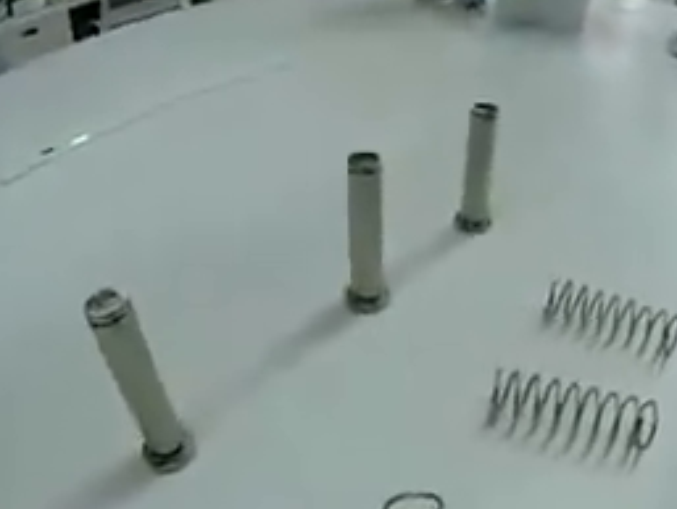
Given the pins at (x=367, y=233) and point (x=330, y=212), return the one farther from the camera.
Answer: Point (x=330, y=212).
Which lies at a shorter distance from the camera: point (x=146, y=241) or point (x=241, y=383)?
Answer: Point (x=241, y=383).
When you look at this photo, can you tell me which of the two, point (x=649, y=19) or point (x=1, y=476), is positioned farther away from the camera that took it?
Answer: Point (x=649, y=19).
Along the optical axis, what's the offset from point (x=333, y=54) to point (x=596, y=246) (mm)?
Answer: -315 millimetres.
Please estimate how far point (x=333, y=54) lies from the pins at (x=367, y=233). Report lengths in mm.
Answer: 417 millimetres.
